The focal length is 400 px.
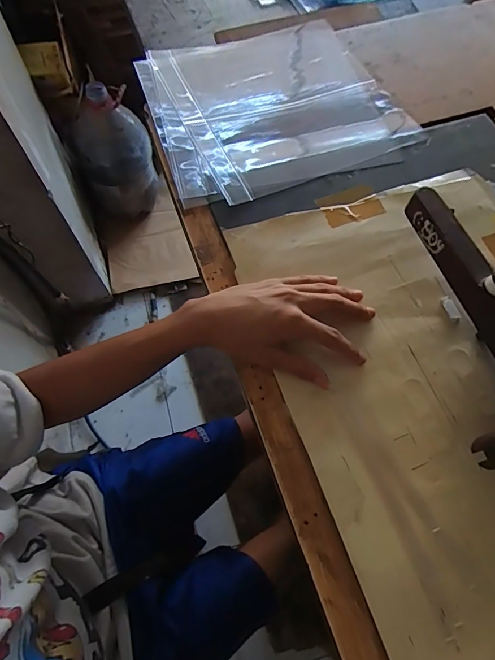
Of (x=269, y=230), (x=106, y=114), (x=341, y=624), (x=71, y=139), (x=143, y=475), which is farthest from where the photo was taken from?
(x=71, y=139)

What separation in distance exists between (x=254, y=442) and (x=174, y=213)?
3.542ft

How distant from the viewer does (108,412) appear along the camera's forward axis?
1.224 metres

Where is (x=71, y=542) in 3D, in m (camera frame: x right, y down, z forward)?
(-0.208, 0.251, 0.477)

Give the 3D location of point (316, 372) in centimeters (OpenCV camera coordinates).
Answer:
(6.3, 3.9, 37.0)

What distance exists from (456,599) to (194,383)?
102.3 cm

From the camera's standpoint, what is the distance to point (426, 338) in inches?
15.88

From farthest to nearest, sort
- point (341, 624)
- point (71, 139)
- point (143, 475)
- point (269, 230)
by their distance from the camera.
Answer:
point (71, 139) → point (143, 475) → point (269, 230) → point (341, 624)

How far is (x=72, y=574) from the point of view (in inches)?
17.66

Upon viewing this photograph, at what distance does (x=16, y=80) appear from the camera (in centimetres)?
91.4

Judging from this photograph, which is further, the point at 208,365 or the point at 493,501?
the point at 208,365

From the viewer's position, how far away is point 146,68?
556mm

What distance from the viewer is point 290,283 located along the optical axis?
1.318ft

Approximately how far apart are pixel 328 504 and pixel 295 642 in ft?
3.048

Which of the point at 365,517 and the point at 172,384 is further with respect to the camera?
the point at 172,384

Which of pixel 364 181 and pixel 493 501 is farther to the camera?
pixel 364 181

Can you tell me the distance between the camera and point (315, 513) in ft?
1.127

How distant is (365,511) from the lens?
1.108ft

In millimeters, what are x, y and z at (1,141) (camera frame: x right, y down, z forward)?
(-465, -357, 765)

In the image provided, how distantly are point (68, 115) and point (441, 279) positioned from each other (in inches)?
49.77

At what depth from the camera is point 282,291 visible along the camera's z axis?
0.378 meters

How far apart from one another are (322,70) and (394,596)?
2.132 ft

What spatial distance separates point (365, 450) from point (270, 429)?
86 millimetres
